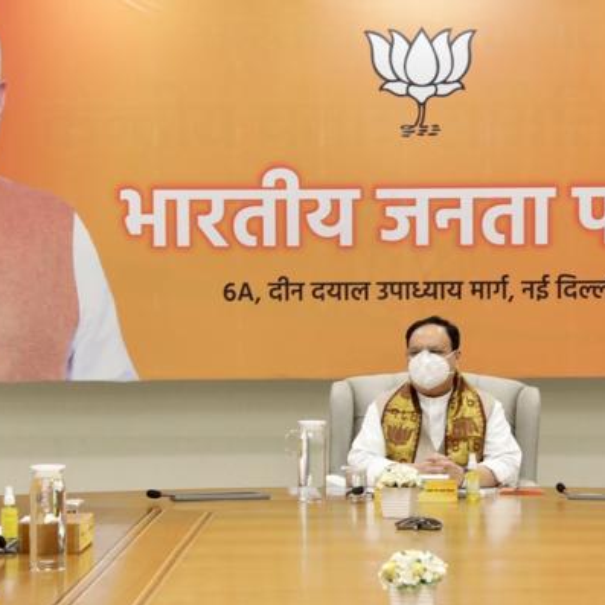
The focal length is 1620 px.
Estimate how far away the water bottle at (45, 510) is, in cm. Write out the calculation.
Opposite edges: (47, 463), (47, 570)
Real size parallel to the image plane ≈ 23.9 cm
Apparent size = 570 − 463 = 107 px
Depth = focal length × real size / apparent size = 1620 × 23.9 / 107 = 361.9 cm
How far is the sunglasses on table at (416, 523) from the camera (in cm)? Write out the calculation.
Opposite edges: (396, 522), (443, 524)
Real size parallel to the image plane ≈ 12.3 cm
Apparent size = √((443 − 396)² + (524 − 522)²) = 47 px
Depth = focal length × real size / apparent size = 1620 × 12.3 / 47 = 424.0 cm
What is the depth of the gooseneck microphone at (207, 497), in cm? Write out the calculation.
Opposite edges: (145, 496), (271, 496)
Real size parallel to the image plane ≈ 38.9 cm
Apparent size = 271 − 145 = 126 px
Depth = focal length × real size / apparent size = 1620 × 38.9 / 126 = 500.1 cm
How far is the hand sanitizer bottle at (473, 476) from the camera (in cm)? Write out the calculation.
Opposite edges: (470, 452), (475, 500)
Real size parallel to the image plane ≈ 14.7 cm
Apparent size = √((475 − 470)² + (500 − 452)²) = 48 px
Depth = focal length × real size / apparent size = 1620 × 14.7 / 48 = 496.1 cm
